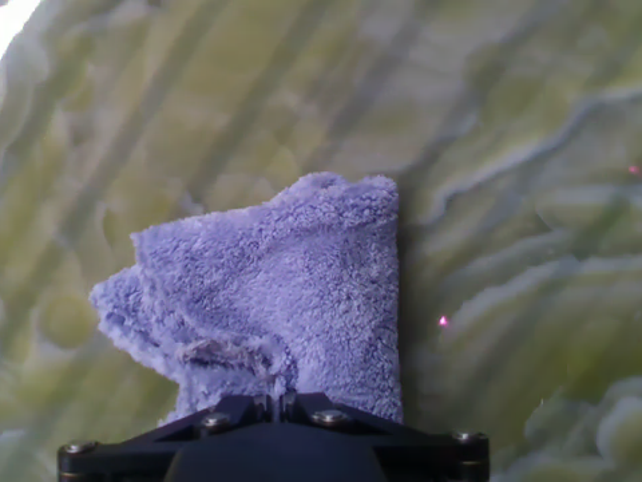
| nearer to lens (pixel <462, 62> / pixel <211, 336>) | pixel <211, 336> |
